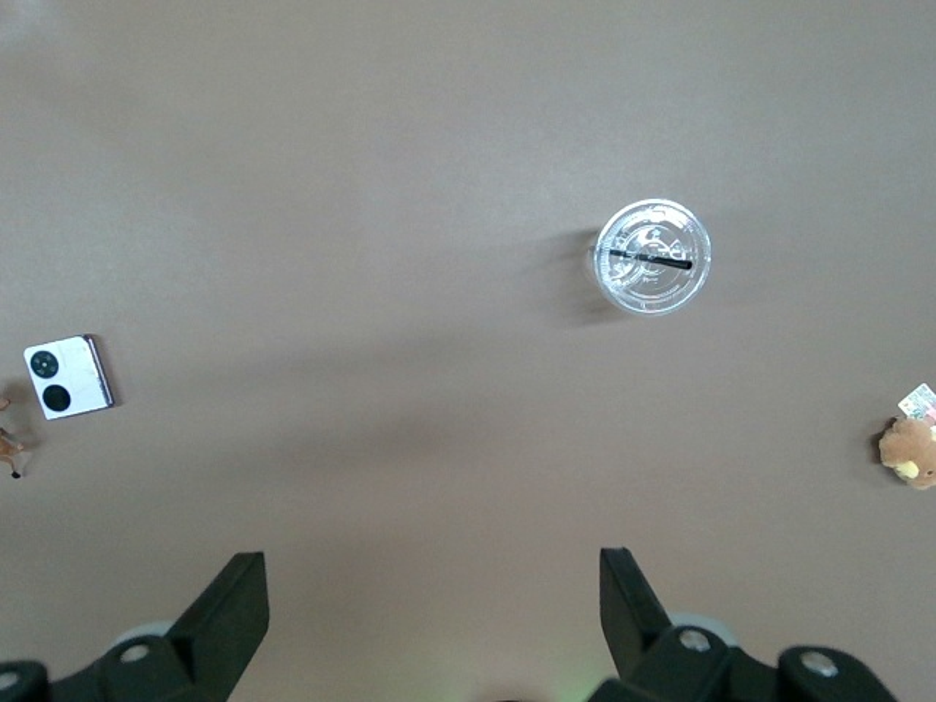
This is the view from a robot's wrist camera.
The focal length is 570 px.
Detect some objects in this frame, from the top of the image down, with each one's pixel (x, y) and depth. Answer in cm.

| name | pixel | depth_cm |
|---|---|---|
| clear plastic cup | [653, 256] | 47.6 |
| white flip phone | [68, 378] | 62.9 |
| brown animal figurine | [9, 449] | 65.2 |

